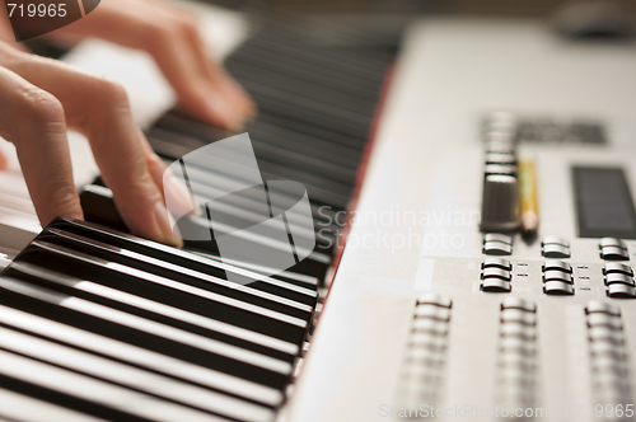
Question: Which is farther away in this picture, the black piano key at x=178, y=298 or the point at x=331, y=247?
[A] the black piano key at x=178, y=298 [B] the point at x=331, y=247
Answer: B

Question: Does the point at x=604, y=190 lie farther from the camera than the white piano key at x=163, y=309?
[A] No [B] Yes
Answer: B

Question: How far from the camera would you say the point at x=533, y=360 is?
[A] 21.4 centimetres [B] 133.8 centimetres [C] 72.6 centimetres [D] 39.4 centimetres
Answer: A

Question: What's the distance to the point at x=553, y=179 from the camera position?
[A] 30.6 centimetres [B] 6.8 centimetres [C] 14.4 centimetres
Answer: A

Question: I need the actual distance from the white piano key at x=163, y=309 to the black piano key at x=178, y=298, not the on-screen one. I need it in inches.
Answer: 0.3 inches.

